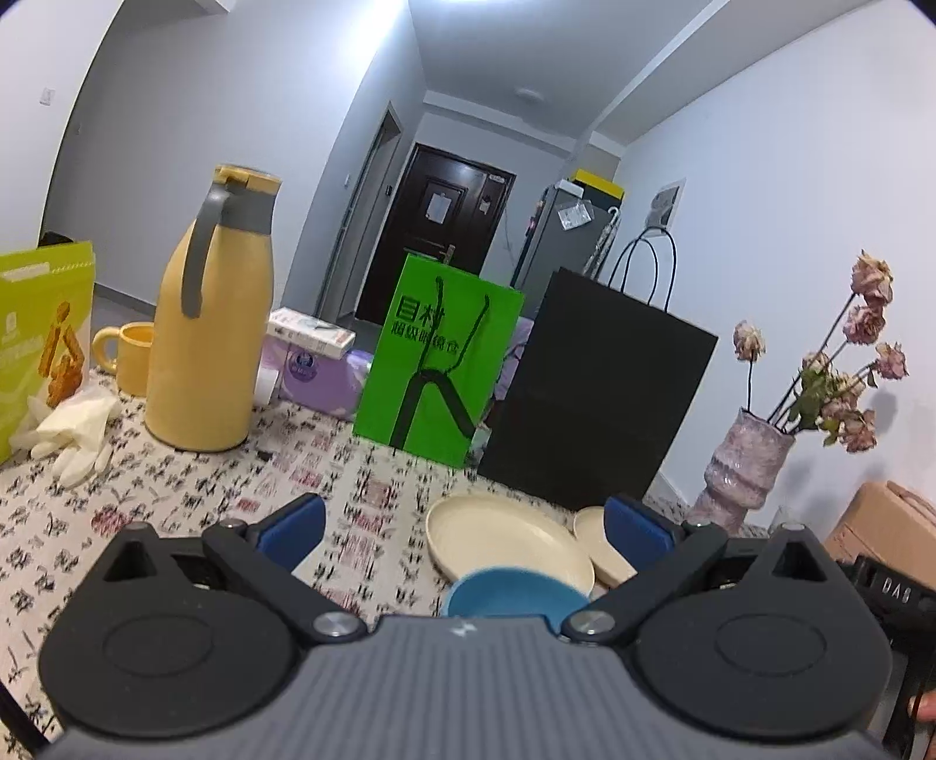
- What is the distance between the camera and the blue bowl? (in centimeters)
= 35.4
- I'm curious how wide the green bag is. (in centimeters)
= 18.1
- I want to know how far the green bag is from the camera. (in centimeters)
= 63.3
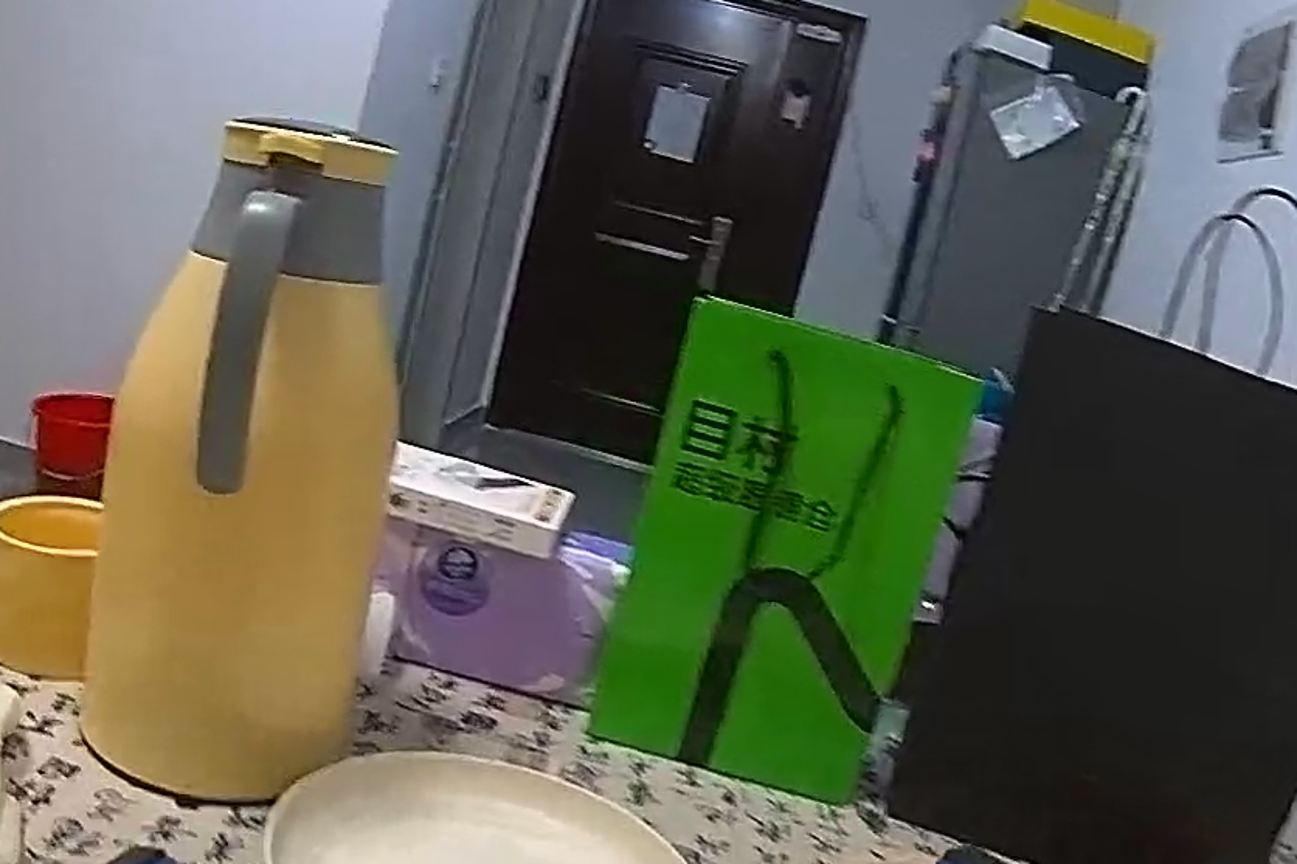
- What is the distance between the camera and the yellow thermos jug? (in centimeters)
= 50.8
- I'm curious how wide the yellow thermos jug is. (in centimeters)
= 13.7
